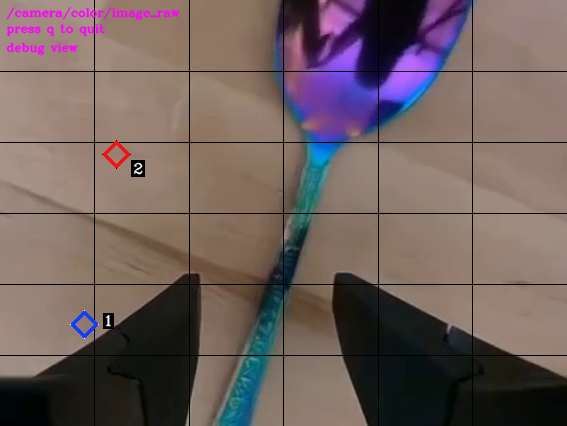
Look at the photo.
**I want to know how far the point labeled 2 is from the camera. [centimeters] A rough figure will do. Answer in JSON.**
{"estimate_cm": 11}

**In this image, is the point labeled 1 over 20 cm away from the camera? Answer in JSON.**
{"estimate": false}

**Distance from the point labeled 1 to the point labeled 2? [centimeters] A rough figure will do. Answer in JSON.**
{"estimate_cm": 5}

